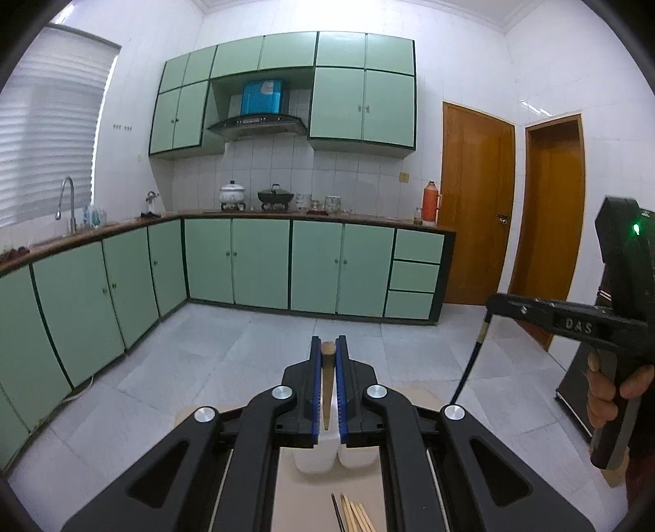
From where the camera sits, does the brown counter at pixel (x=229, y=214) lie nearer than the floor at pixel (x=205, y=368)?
No.
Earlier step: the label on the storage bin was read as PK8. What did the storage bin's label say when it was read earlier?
PK8
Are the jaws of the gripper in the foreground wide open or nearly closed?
Nearly closed
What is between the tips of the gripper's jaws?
A light wooden stick
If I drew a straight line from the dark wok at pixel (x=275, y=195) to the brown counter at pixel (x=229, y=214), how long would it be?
1.2 feet.
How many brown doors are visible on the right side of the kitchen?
Two
